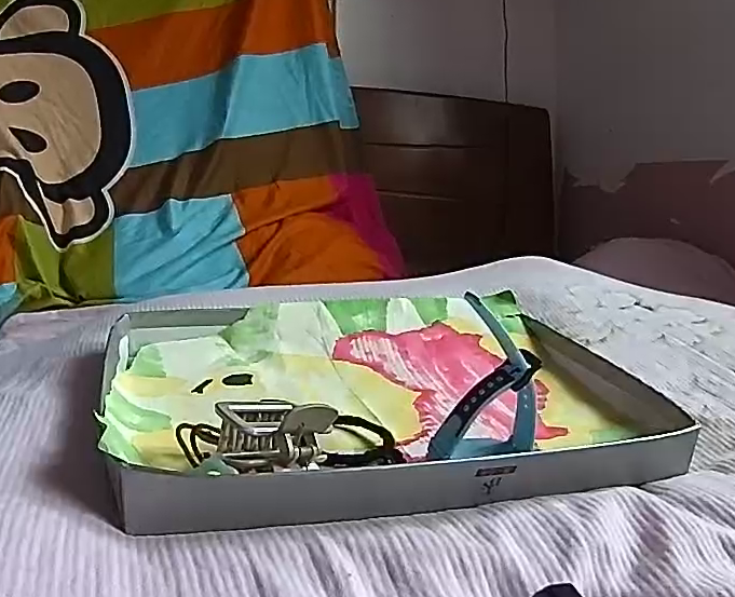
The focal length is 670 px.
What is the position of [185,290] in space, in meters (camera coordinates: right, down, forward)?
(-0.362, -0.019, 1.296)

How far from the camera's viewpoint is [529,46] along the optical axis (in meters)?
1.940

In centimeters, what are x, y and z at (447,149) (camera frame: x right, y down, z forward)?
(23.7, -42.9, 187.9)

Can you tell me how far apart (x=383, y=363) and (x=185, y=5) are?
141.6cm

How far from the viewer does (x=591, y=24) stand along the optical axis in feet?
5.900

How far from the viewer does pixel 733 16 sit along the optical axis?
1254mm

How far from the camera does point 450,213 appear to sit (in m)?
1.890

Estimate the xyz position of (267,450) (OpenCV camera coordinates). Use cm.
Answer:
(-4.8, 7.4, 31.5)

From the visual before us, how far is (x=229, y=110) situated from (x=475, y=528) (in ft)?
4.606

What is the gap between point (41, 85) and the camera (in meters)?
1.408

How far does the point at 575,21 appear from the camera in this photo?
6.145ft

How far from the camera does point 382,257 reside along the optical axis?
4.972 ft

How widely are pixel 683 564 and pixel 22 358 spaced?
0.510 m

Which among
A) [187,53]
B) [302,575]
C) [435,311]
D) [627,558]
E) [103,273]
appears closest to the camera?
[302,575]

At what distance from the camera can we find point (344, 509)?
300 millimetres

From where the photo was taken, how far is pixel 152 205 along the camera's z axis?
4.664 feet

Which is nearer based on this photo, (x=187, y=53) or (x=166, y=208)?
(x=166, y=208)

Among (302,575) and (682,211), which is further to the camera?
(682,211)

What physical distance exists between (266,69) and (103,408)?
141.8cm

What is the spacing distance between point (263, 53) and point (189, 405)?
4.507ft

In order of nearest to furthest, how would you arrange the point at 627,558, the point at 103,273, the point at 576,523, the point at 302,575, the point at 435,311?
the point at 302,575
the point at 627,558
the point at 576,523
the point at 435,311
the point at 103,273

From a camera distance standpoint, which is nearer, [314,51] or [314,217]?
[314,217]
